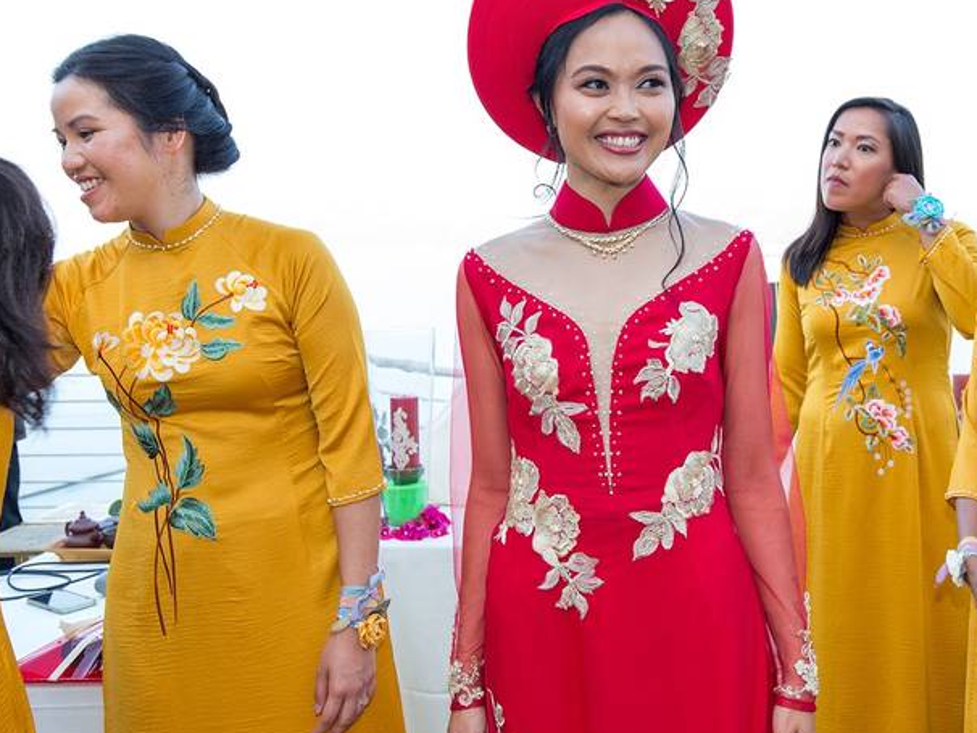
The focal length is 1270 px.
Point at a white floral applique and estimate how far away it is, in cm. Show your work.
Position in the image: (550, 535)
Edge pixels: (511, 455), (586, 616)
Size in pixels = √((586 - 511)² + (616 - 455)²) = 178 px
Physical size ≈ 18.7 cm
Distance from the camera = focal length · physical size / size in pixels = 1270 · 18.7 / 178 = 133.4 cm
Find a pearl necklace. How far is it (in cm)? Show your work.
Position in the image: (606, 239)
Edge pixels: (557, 231), (668, 213)
Size in pixels = √((668 - 557)² + (231 - 213)²) = 112 px
Physical size ≈ 12.4 cm
Distance from the camera = focal length · physical size / size in pixels = 1270 · 12.4 / 112 = 140.6 cm
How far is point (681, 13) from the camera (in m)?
1.396
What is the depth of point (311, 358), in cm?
159.4
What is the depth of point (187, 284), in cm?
159.9
